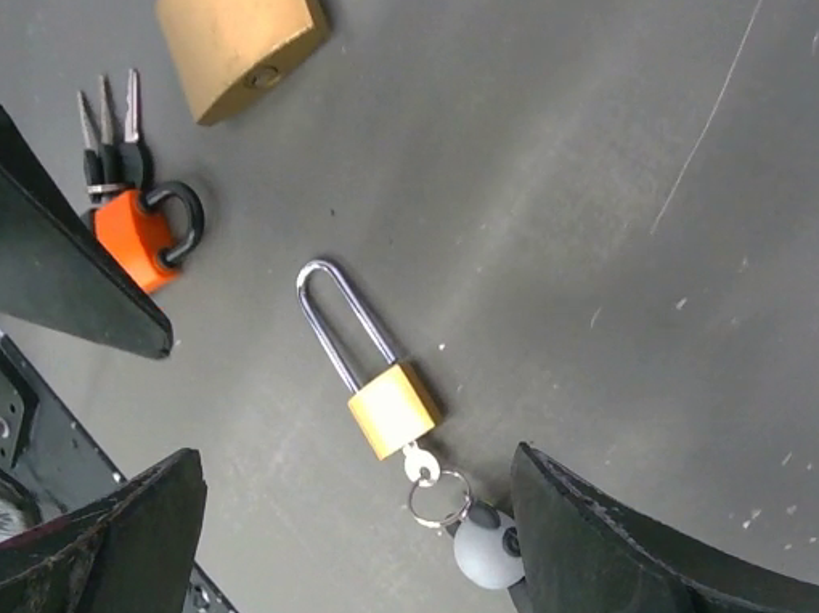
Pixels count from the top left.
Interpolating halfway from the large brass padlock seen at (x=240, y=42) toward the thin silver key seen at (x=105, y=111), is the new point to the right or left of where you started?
left
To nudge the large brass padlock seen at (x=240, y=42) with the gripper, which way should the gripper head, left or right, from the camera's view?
left
